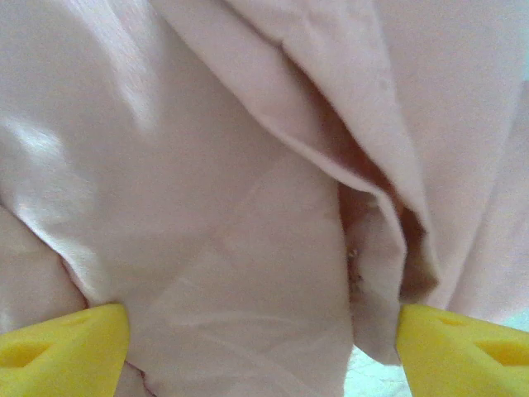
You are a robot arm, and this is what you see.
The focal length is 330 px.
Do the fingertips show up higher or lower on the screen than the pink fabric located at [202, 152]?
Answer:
The fingertips are lower in the frame.
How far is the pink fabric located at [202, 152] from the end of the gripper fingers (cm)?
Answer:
Looks like 5.1 centimetres.
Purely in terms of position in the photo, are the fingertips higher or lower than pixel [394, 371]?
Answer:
In the photo, the fingertips appear higher than pixel [394, 371].
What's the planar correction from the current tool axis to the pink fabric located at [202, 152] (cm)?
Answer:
Shift 1.4 centimetres left and 4.8 centimetres up.
